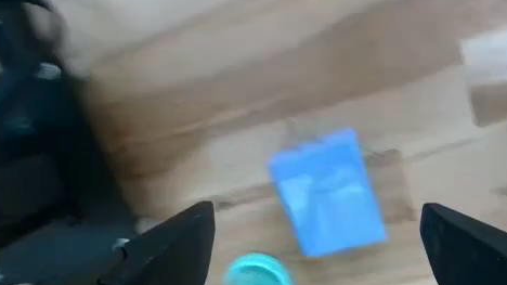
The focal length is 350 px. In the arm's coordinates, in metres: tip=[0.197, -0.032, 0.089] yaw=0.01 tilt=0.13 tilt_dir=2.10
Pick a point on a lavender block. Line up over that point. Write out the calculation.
Lavender block: pixel (327, 191)
Spot straight below the gripper: (313, 167)
Gap right in the picture ≈ 0.007 m
Gap up in the picture ≈ -0.012 m
Picture right, in the arm's axes = (cos(yaw), sin(yaw)) = (cos(0.01), sin(0.01)) = (1.000, 0.010)
Picture up, in the arm's axes = (-sin(yaw), cos(yaw)) = (-0.010, 1.000)
Move = gap right × picture right + gap up × picture up = 0.007 × (1.000, 0.010) + (-0.012) × (-0.010, 1.000) = (0.007, -0.012) m
Target = tip + move = (0.197, -0.032) + (0.007, -0.012) = (0.204, -0.044) m
Length of the move = √(0.007² + (-0.012)²) = 0.014 m
Lined up to begin with (within 0.02 m)? 0.014 < 0.02, so yes
